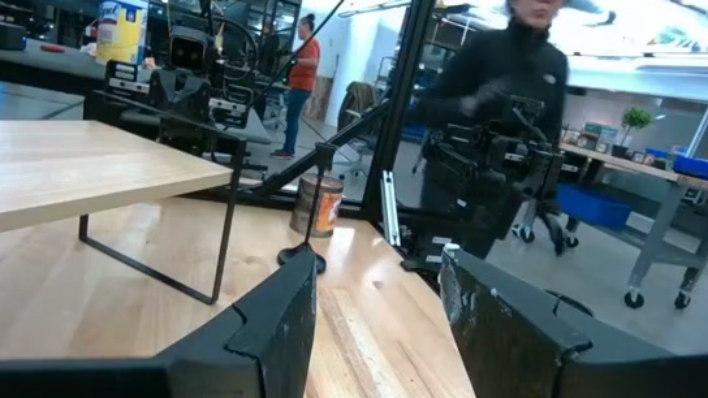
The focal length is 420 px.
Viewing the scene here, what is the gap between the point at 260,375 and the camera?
0.059 metres

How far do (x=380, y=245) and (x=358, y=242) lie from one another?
0.040 m

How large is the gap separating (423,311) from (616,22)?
4556 millimetres

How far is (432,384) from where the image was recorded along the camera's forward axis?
40.1 centimetres

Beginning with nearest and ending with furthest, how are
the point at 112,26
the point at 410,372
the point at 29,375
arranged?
the point at 29,375 < the point at 410,372 < the point at 112,26

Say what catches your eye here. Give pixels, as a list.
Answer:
- person (504, 96)

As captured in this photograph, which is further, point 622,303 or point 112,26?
point 622,303

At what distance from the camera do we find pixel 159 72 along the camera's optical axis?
524 mm

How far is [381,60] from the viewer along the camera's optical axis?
13.905 ft

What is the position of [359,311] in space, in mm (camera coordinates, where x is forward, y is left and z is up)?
(497, -6, -132)

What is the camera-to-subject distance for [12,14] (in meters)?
0.885

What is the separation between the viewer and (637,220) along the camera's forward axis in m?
2.964

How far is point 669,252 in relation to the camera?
282.5 centimetres

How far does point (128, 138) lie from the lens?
0.419 meters

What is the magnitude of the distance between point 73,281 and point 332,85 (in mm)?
4154

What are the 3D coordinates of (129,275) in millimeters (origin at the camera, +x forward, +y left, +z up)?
(444, 243, -82)

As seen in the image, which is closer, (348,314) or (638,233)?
(348,314)

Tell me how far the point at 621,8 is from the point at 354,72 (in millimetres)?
2549
